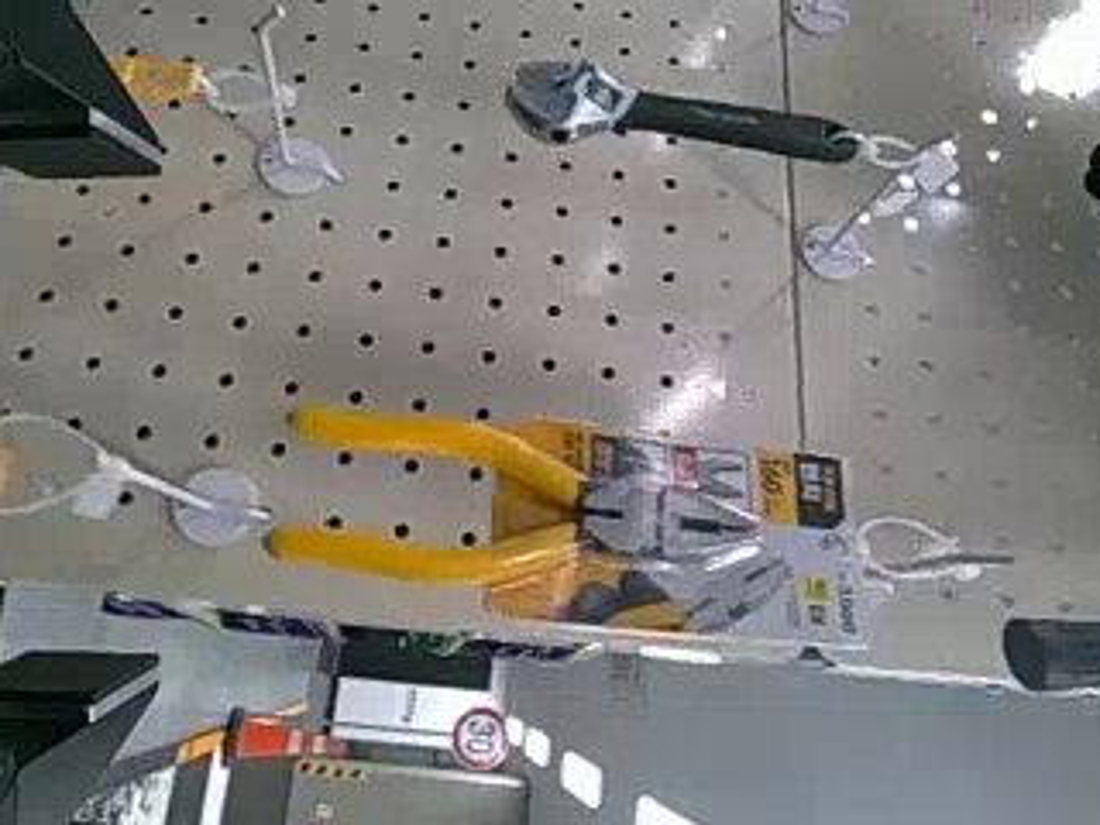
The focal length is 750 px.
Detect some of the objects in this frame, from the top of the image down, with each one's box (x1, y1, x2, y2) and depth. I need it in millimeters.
1. white metal pegboard hook: [258, 3, 344, 196], 368 mm
2. black rubber tool handle: [615, 93, 859, 165], 305 mm
3. white metal pegboard hook: [801, 131, 959, 282], 394 mm
4. yellow tool handle: [292, 406, 584, 509], 244 mm
5. yellow-handled pliers: [268, 406, 756, 584], 243 mm
6. yellow tool handle: [268, 526, 578, 584], 235 mm

